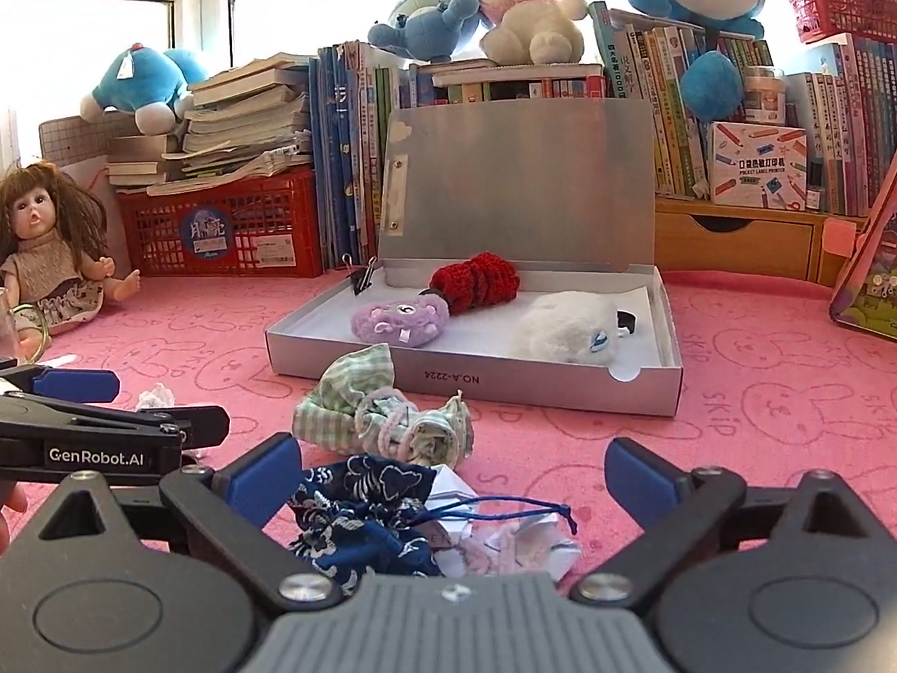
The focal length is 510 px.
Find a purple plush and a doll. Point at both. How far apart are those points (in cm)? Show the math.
Purple plush: at (403, 324), depth ≈ 39.3 cm
Doll: at (40, 227), depth ≈ 48.1 cm
Difference in the image plane ≈ 49.6 cm
Depth difference = 48.1 - 39.3 = 8.8 cm
Distance = √(difference in the image plane² + depth difference²) = √(49.6² + 8.8²) = 50.4 cm
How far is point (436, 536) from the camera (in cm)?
17.6
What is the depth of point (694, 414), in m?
0.303
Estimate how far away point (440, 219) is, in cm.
58.6
